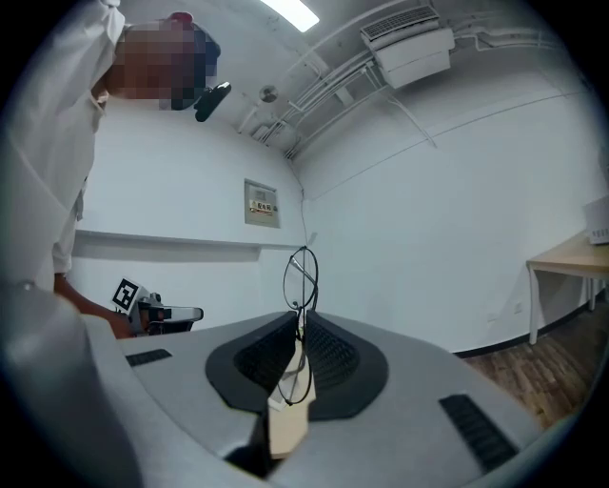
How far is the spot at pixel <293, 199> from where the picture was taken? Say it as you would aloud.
Seven feet

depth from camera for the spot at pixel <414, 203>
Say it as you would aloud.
Four feet

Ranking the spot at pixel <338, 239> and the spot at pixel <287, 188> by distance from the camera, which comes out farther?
The spot at pixel <287, 188>

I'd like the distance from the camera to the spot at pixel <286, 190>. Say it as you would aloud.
Six feet

